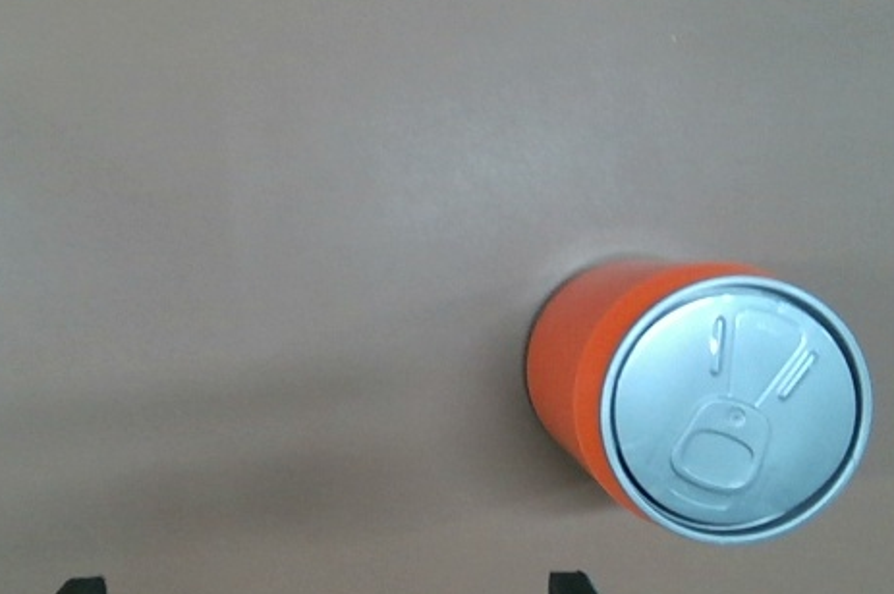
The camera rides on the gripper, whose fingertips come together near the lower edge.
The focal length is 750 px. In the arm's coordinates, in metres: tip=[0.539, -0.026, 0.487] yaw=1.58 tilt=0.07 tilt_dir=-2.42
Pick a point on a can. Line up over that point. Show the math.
Can: pixel (703, 386)
Spot straight below the gripper: (386, 343)
Offset right in the picture ≈ 0.199 m
Offset up in the picture ≈ -0.007 m
Picture right, in the arm's axes = (cos(yaw), sin(yaw)) = (cos(1.58), sin(1.58)) = (-0.009, 1.000)
Picture up, in the arm's axes = (-sin(yaw), cos(yaw)) = (-1.000, -0.009)
Move = offset right * picture right + offset up * picture up = 0.199 * (-0.009, 1.000) + (-0.007) * (-1.000, -0.009) = (0.005, 0.199) m
Target = tip + move = (0.539, -0.026) + (0.005, 0.199) = (0.544, 0.173) m
Length of the move = sqrt(0.005^2 + 0.199^2) = 0.199 m
Lined up already (within 0.02 m)? 0.199 >= 0.02, so no
